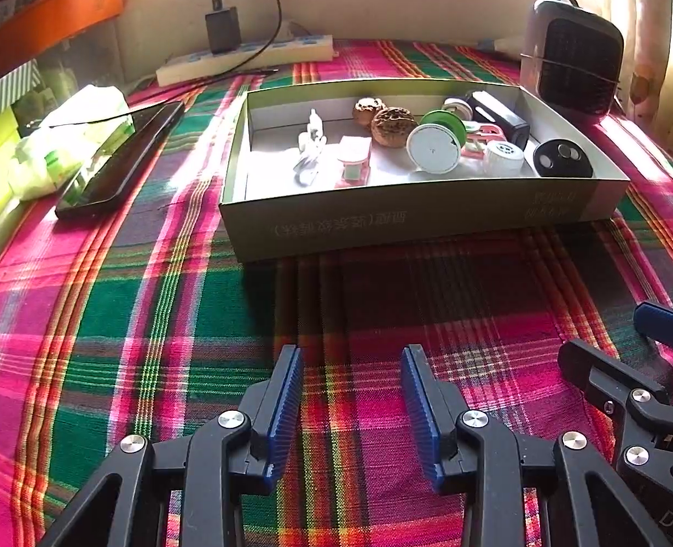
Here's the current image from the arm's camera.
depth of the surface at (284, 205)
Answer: 0.14 m
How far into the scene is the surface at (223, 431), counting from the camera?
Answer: 0.07 m
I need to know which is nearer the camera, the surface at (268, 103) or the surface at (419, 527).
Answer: the surface at (419, 527)
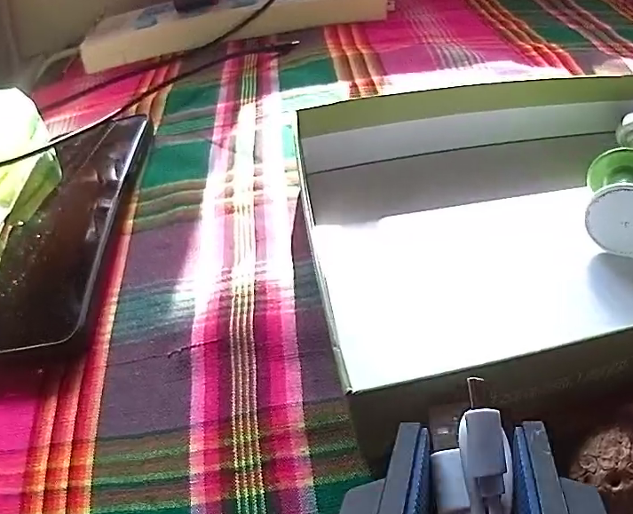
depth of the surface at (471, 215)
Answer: 0.22 m
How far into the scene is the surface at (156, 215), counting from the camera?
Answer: 0.26 m
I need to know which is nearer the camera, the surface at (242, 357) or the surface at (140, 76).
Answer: the surface at (242, 357)
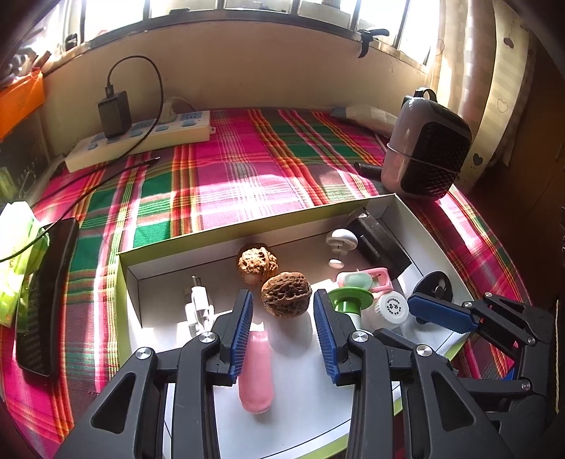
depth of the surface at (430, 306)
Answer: 0.13 m
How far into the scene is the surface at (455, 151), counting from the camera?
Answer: 0.19 m
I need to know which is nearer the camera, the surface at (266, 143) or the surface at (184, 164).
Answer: the surface at (184, 164)
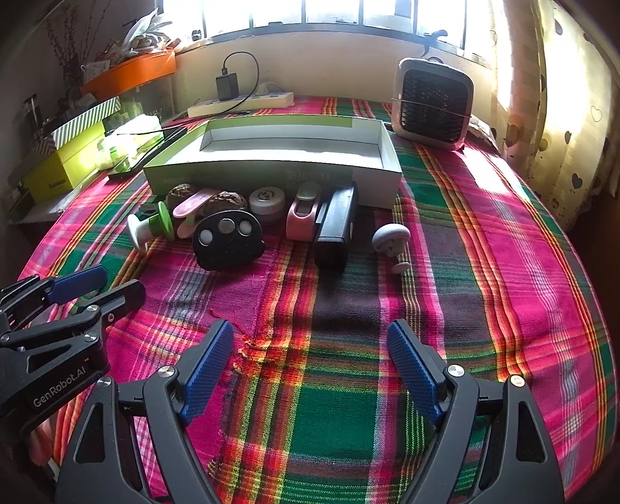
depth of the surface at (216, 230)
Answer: 0.15 m
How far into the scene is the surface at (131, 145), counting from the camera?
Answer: 0.31 m
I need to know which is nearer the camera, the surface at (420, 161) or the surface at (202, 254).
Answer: the surface at (202, 254)
